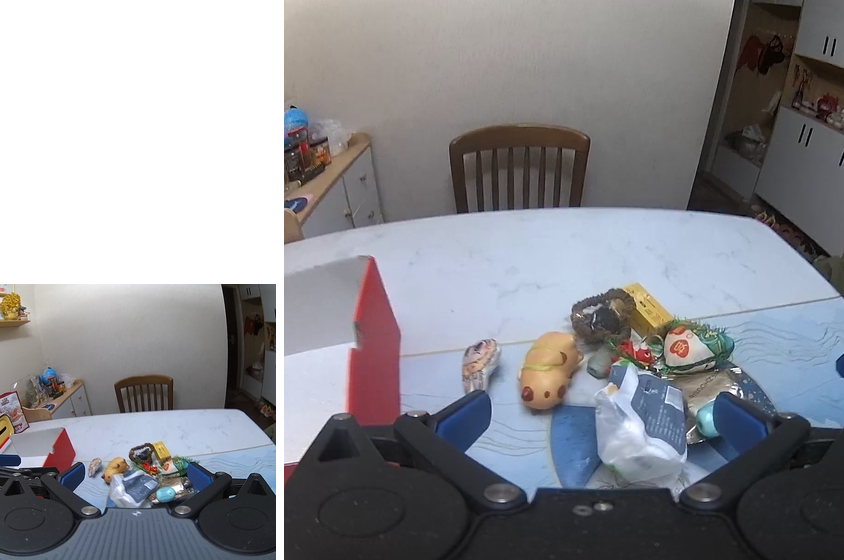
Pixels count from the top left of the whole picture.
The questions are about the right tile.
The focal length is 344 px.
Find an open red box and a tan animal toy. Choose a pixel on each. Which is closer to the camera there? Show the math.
Open red box: pixel (375, 336), depth ≈ 25.3 cm
Tan animal toy: pixel (550, 375), depth ≈ 29.1 cm
Comparison: 25.3 < 29.1
Closer: open red box
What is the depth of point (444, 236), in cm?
49.2
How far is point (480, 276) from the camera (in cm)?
43.5
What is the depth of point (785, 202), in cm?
218.6
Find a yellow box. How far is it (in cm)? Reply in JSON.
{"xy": [649, 309], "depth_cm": 38.3}
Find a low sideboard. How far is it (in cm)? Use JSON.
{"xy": [331, 184], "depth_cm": 58.3}
